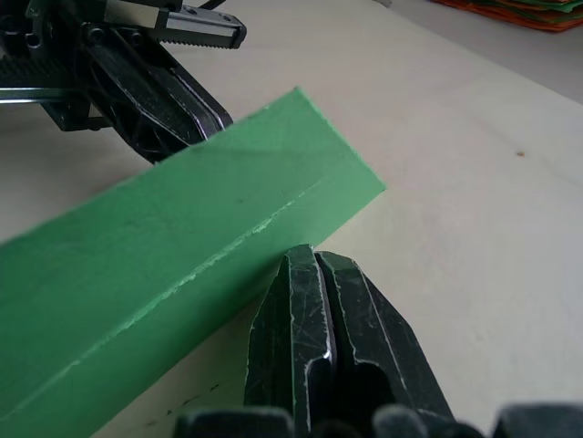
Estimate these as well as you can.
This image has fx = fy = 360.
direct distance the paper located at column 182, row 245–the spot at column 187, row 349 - 2.7 cm.
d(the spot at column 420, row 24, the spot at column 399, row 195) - 23.0 cm.
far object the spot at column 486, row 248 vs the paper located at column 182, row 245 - The spot at column 486, row 248.
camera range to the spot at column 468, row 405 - 8.8 cm.
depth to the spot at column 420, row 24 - 29.8 cm.
